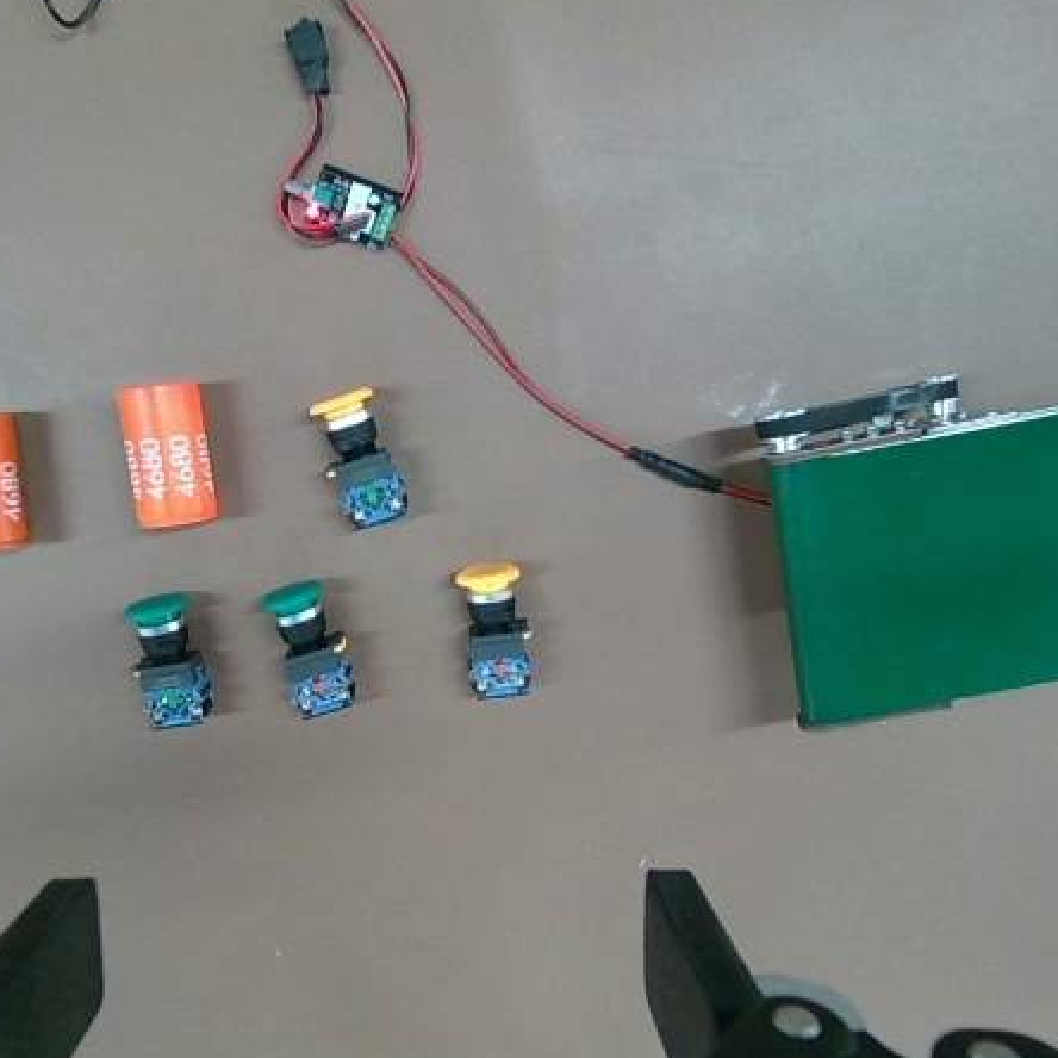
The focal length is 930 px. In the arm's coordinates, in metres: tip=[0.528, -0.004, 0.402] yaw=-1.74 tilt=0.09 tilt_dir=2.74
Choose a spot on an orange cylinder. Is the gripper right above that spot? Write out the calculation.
Orange cylinder: at (167, 451)
Where the gripper would land: (433, 531)
Gap right in the image ≈ -0.148 m
Gap up in the image ≈ 0.055 m
Image right, in the arm's axes = (cos(yaw), sin(yaw)) = (cos(-1.74), sin(-1.74)) = (-0.168, -0.986)
Image up, in the arm's axes = (-sin(yaw), cos(yaw)) = (0.986, -0.168)
Move = gap right · image right + gap up · image up = -0.148 · (-0.168, -0.986) + 0.055 · (0.986, -0.168) = (0.079, 0.137) m
Target = tip + move = (0.528, -0.004) + (0.079, 0.137) = (0.607, 0.133) m
Distance to move = √(0.079² + 0.137²) = 0.158 m
Lined up (within 0.02 m)? 0.158 ≥ 0.02, so no
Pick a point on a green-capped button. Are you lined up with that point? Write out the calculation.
Green-capped button: at (289, 601)
Where the gripper would land: (433, 531)
Gap right in the image ≈ -0.086 m
Gap up in the image ≈ -0.036 m
Image right, in the arm's axes = (cos(yaw), sin(yaw)) = (cos(-1.74), sin(-1.74)) = (-0.168, -0.986)
Image up, in the arm's axes = (-sin(yaw), cos(yaw)) = (0.986, -0.168)
Move = gap right · image right + gap up · image up = -0.086 · (-0.168, -0.986) + (-0.036) · (0.986, -0.168) = (-0.021, 0.091) m
Target = tip + move = (0.528, -0.004) + (-0.021, 0.091) = (0.507, 0.087) m
Distance to move = √((-0.021)² + 0.091²) = 0.093 m
Lined up (within 0.02 m)? 0.093 ≥ 0.02, so no
